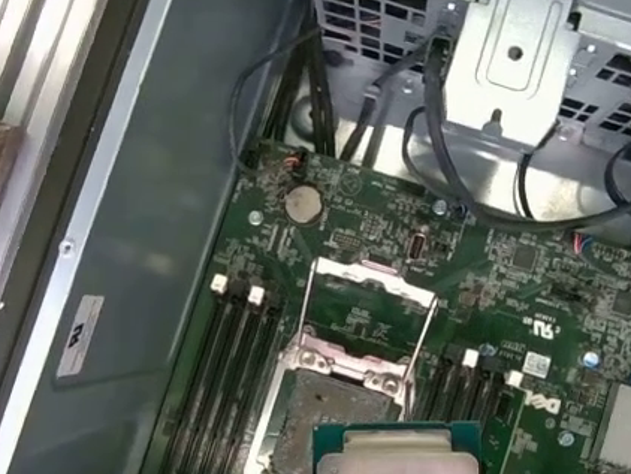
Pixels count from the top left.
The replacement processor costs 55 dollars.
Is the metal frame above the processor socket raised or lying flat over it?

Raised, away from the socket

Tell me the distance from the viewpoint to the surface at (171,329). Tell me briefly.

Roughly 31.0 centimetres from the viewpoint.

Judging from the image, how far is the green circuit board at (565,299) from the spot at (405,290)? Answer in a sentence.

The distance is about 8.6 centimetres.

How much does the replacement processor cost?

55 dollars

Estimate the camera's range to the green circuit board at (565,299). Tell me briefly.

30.6 centimetres, roughly.

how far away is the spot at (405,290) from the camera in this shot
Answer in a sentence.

It's roughly 31.4 centimetres from the lens.

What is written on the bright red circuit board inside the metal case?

The circuit board is actually green, and it has a Dell logo printed on it.

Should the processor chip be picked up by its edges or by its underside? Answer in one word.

Edges

